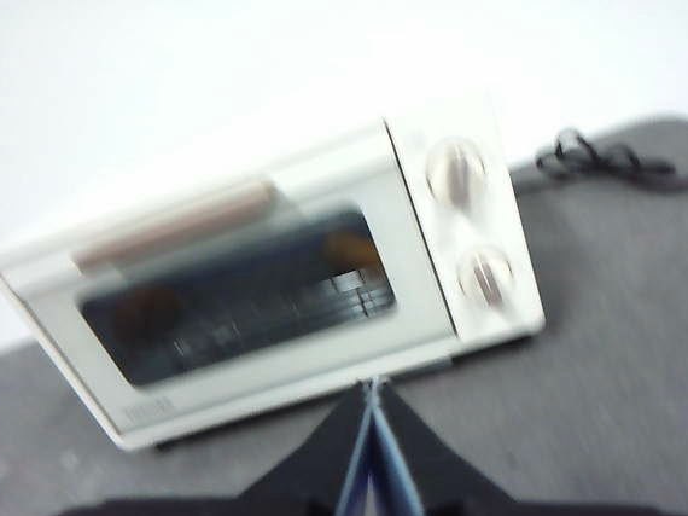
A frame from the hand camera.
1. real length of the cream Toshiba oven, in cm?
Around 36 centimeters.
